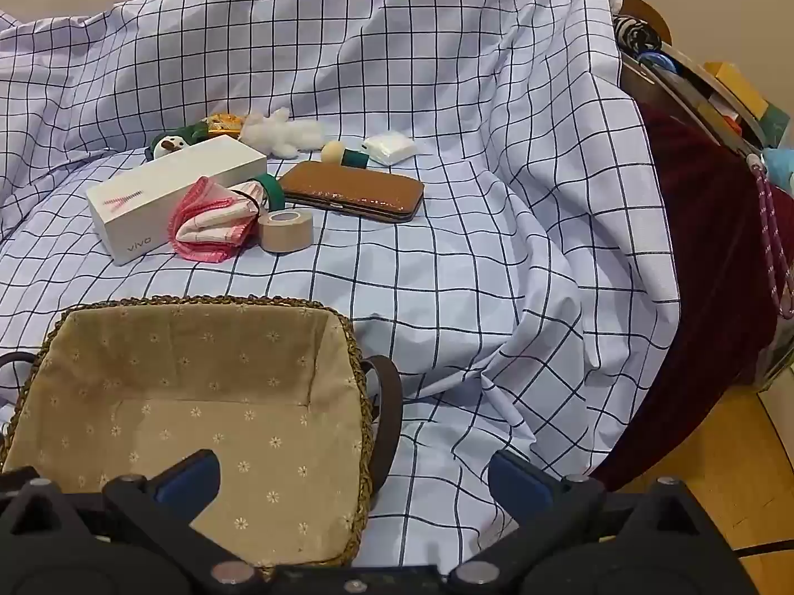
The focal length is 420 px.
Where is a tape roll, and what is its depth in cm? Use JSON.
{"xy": [286, 232], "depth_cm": 33.3}
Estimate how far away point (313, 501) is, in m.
0.287
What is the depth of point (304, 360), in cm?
31.3
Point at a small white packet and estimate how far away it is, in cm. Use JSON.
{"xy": [386, 148], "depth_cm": 48.3}
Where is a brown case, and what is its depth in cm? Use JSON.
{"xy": [373, 194], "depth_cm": 40.2}
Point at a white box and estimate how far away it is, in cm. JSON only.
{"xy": [134, 204], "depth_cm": 32.6}
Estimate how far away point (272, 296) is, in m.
0.313
